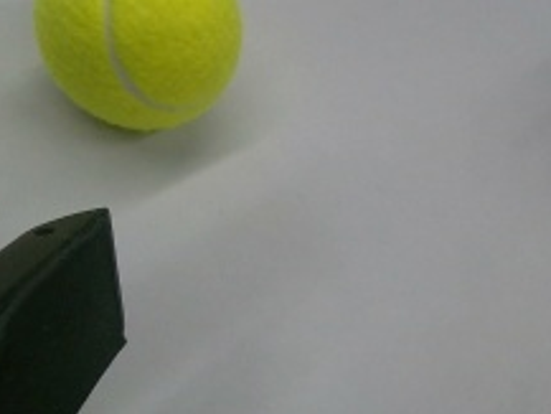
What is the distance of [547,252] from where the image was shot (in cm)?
23.5

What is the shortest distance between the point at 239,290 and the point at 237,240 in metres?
0.019

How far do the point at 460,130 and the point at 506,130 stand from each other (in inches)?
1.17

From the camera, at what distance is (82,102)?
0.184 m

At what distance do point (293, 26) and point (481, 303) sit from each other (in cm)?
15.5

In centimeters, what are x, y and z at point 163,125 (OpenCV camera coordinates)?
(-3.8, -2.8, 19.3)

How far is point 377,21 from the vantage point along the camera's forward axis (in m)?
0.289

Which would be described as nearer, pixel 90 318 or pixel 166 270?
pixel 90 318

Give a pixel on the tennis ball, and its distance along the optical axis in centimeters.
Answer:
[138, 24], 16.3 centimeters

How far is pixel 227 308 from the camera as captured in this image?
0.182 meters

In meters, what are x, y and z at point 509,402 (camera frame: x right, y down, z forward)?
(0.085, 0.071, 0.191)

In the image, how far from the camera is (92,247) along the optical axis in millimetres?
85

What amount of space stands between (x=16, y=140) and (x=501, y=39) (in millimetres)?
264

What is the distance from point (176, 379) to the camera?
0.166 meters

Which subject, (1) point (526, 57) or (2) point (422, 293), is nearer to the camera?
(2) point (422, 293)

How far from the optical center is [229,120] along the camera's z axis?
22.5cm

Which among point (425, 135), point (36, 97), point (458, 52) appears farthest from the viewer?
point (458, 52)

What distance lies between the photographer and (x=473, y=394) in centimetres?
18.9
